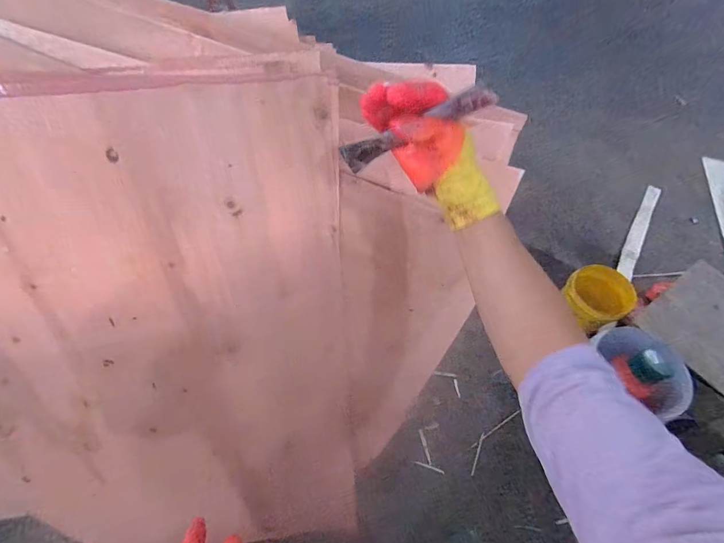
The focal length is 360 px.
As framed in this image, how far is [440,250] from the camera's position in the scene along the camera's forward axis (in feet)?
2.00

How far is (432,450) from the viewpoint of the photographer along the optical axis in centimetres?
136.5

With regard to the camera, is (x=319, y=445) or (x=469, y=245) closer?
(x=469, y=245)

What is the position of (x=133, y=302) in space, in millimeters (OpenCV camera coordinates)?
(-363, 49, 562)

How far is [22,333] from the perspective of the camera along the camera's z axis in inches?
21.83

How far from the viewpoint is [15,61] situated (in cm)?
41.1

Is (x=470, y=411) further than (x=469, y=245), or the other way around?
(x=470, y=411)

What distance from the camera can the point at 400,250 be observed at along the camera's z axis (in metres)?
0.60

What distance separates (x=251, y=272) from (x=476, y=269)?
34.8 centimetres

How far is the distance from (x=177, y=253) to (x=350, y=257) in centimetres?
26.3

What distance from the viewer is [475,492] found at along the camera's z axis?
1293 millimetres

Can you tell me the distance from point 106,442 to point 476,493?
1184mm

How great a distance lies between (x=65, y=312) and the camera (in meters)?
0.55

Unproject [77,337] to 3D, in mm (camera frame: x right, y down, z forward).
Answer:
(-461, 106, 573)

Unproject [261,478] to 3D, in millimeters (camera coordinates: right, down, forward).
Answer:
(-255, 526, 902)

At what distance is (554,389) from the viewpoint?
0.32m

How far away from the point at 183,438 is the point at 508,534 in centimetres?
111.8

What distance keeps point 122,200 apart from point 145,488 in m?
0.74

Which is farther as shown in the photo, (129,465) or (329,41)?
(129,465)

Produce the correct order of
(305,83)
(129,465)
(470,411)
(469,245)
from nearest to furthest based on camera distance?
(469,245) → (305,83) → (129,465) → (470,411)

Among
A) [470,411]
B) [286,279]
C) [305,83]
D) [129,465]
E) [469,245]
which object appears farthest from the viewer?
[470,411]

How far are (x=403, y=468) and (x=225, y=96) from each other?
1349 mm

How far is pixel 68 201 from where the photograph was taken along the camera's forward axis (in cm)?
47.2
